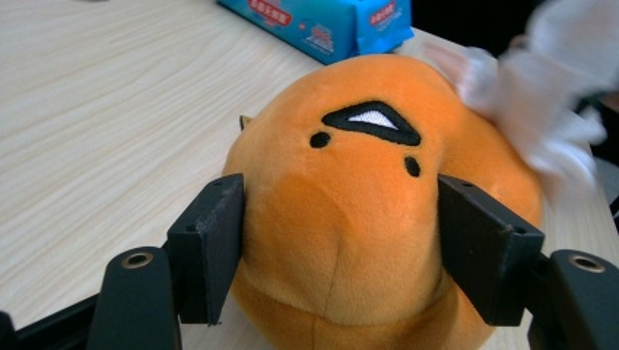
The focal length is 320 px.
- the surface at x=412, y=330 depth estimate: 8.0 centimetres
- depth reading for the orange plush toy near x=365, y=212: 7.7 centimetres
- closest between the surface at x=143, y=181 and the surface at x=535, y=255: The surface at x=535, y=255
